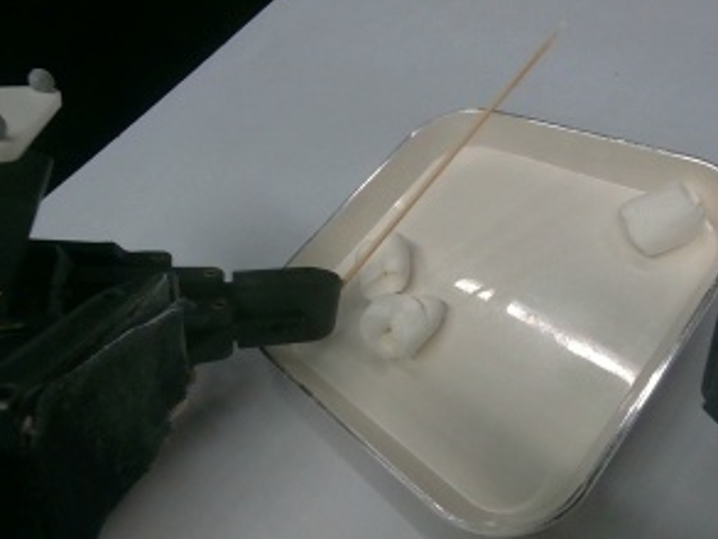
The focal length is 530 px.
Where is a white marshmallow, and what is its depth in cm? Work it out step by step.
Location: (403, 319)
Edge pixels: (361, 327), (437, 327)
Span in pixels = 437 - 361 = 76 px
True span ≈ 3.1 cm
Distance from the camera = focal length × true span / span in pixels = 530 × 3.1 / 76 = 21.6 cm
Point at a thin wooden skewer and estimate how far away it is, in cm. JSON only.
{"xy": [550, 40], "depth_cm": 29.1}
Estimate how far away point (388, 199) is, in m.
0.257
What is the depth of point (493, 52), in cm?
30.7
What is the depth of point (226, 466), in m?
0.211
